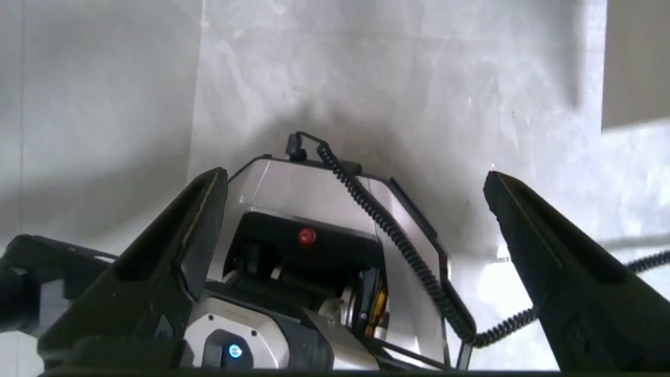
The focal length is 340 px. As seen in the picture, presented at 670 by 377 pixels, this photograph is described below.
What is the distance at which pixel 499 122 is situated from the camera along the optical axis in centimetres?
67.4

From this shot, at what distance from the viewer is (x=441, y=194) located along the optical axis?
72.6 cm

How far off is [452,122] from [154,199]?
29.99 inches

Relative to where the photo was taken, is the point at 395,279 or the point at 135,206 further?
the point at 135,206

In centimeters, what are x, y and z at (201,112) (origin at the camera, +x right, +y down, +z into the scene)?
(-36.3, -20.3, 94.0)

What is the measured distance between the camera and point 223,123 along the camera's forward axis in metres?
0.92

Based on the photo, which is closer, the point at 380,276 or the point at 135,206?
the point at 380,276

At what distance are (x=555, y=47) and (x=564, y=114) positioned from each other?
0.403 feet

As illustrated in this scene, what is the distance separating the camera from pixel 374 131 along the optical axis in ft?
2.50

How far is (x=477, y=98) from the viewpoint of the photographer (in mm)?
679

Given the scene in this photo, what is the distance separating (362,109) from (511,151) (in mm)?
316

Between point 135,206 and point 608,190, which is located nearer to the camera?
point 608,190

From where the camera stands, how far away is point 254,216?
60.7cm

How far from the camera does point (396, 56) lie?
723 millimetres

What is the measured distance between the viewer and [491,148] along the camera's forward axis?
68.3cm

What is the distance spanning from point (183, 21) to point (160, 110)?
22.5 cm

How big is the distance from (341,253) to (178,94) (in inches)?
24.70

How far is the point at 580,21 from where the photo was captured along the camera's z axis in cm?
60.8

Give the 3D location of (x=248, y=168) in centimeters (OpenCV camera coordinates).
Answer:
(-15.2, -3.4, 61.1)

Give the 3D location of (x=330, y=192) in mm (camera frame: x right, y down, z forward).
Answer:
(-7, 8, 566)

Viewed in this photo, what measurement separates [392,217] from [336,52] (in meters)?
0.43
